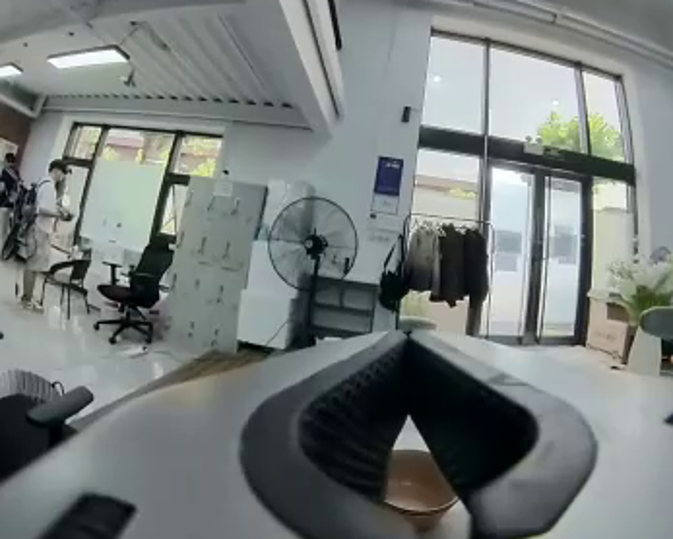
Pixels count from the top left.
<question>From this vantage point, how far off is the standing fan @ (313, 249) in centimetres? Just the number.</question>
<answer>252</answer>
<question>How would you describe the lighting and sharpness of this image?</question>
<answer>It is brightly lit by daylight and ceiling lights, but the image is somewhat soft and distorted by a wide-angle lens.</answer>
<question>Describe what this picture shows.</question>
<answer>A gripper's black fingers are at a brownish bowl on a white table in a bright room with a large black fan, a clothes rack, office chairs, glass doors and people off to the left.</answer>
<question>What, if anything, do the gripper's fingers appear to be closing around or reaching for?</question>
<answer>A small brownish bowl</answer>
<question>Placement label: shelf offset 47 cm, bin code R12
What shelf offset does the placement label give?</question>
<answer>47 cm</answer>
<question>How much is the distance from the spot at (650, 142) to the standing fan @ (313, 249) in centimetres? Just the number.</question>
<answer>518</answer>
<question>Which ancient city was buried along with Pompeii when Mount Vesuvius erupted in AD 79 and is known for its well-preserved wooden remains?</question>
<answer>Herculaneum was buried along with Pompeii in that eruption.</answer>
